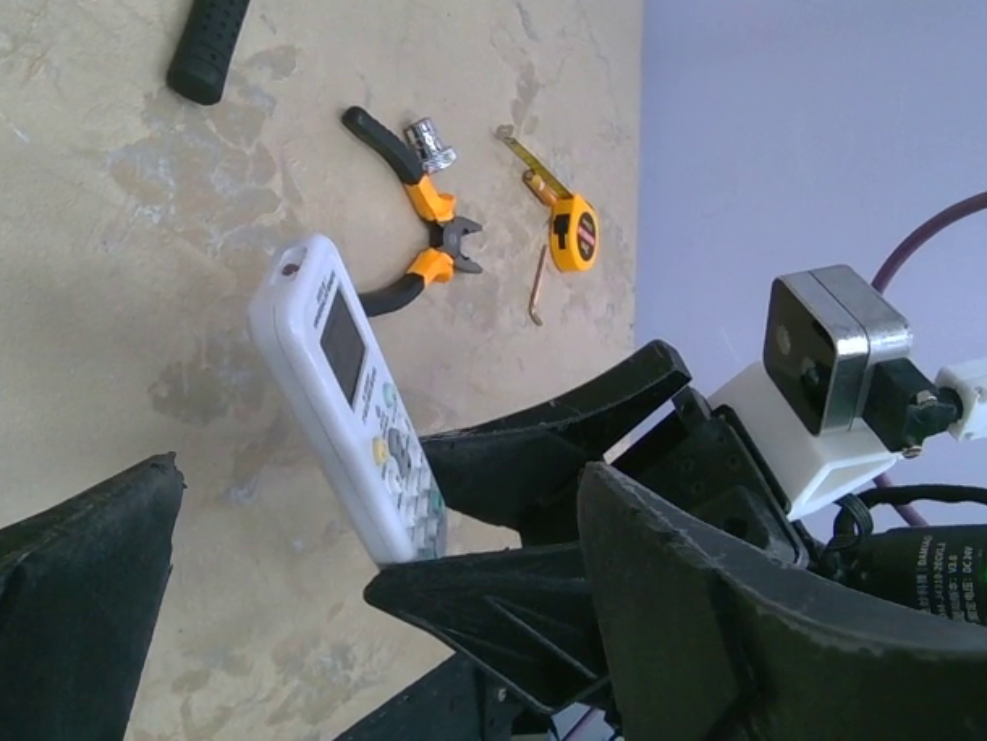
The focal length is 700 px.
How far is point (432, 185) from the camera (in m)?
0.413
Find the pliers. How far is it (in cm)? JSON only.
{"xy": [442, 259], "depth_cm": 39.7}
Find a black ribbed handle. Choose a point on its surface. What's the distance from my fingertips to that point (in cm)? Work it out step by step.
Where the fingertips would meet: at (379, 473), depth: about 14.8 cm
Black ribbed handle: at (198, 68), depth: about 25.3 cm
Ahead = object depth - fingertip depth = 25.3 - 14.8 = 10.5 cm
Right of the fingertips: about -7.2 cm
Down from the fingertips: about -13.0 cm
Straight-line distance = sqrt(ahead^2 + right^2 + down^2) = sqrt(10.5^2 + (-7.2)^2 + (-13.0)^2) = 18.2 cm
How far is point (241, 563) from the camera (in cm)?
30.1
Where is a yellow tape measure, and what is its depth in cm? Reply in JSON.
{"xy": [575, 227], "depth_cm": 54.9}
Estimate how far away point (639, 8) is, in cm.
73.0
